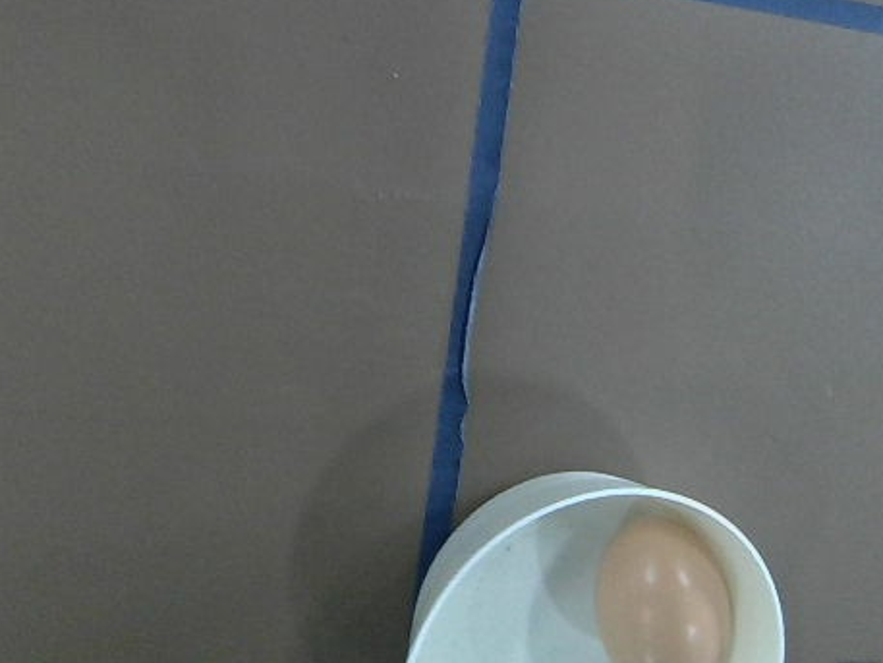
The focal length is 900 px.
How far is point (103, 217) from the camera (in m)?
0.251
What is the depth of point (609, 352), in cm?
30.2
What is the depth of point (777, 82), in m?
0.310
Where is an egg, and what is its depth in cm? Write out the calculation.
Location: (665, 600)
Edge pixels: (598, 590), (727, 590)
Apparent size = 727 - 598 = 129 px
True size ≈ 4.2 cm
Depth = focal length × true size / apparent size = 900 × 4.2 / 129 = 29.3 cm
